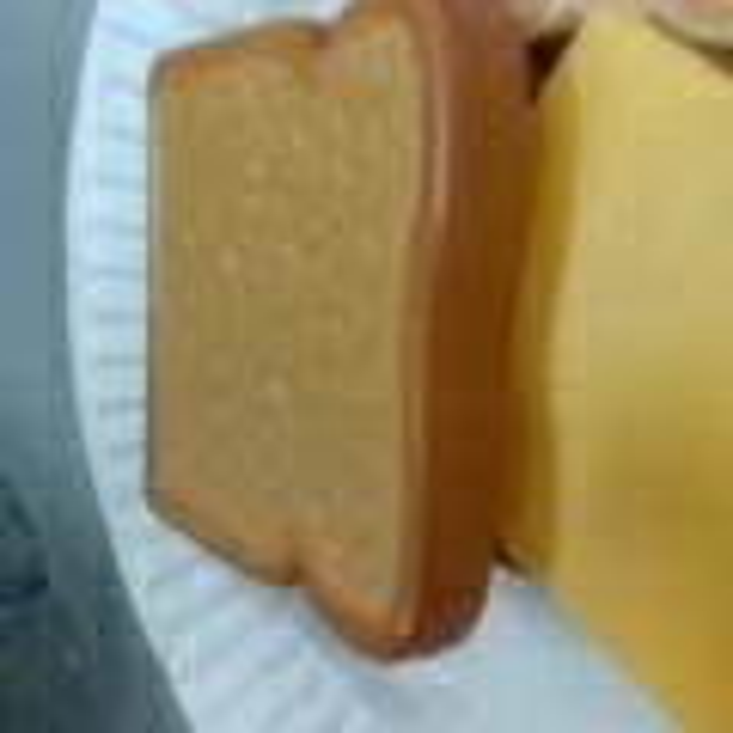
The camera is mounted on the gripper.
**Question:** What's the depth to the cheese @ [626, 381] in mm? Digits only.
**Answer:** 109

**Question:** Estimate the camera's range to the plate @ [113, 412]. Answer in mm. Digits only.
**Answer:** 186

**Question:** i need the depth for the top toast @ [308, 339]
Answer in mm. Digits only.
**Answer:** 123

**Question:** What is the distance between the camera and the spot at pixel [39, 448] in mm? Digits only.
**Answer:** 231

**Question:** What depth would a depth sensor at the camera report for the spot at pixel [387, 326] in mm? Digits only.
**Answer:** 109

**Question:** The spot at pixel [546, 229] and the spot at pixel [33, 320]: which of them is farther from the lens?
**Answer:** spot at pixel [33, 320]

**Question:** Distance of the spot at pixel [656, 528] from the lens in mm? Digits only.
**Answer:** 109

